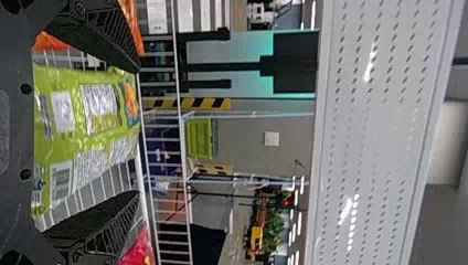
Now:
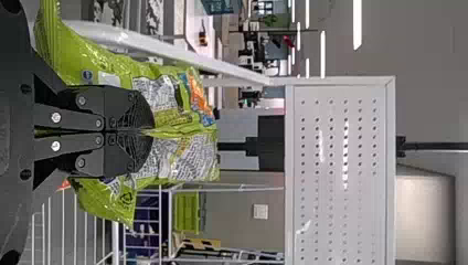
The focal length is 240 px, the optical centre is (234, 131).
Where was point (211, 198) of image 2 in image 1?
[223, 126]
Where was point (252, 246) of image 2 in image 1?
[262, 171]
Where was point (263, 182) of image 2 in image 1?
[276, 109]
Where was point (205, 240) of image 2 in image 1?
[218, 165]
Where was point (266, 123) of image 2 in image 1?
[282, 39]
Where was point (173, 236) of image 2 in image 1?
[188, 161]
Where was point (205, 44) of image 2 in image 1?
out of view
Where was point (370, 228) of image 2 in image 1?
[412, 111]
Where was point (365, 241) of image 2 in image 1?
[404, 126]
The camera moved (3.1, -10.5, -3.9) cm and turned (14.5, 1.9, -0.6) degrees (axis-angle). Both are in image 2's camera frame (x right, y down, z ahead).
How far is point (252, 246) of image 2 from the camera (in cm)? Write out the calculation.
In image 1: (262, 171)
Lens distortion: small
Without the rotation = (262, 171) rotated by (-14.5, -1.9, 0.6) degrees = (255, 238)
Disparity in y = 238 - 246 = -8 px, too small to triangulate
Depth ~ 210.2 cm
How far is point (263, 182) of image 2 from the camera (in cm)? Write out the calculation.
In image 1: (276, 109)
Lens distortion: small
Without the rotation = (276, 109) rotated by (-14.5, -1.9, 0.6) degrees = (268, 171)
Disparity in y = 171 - 182 = -11 px
Pixels from centre = 171 - 131 = 40 px
Depth = (focal length * move down - pixels from centre * move ahead) / disparity = (240 * (-10.5) - 40 * (-3.9)) / (-11) = (-2520 - (-156)) / (-11) = -2364 / (-11) = 214.9 cm
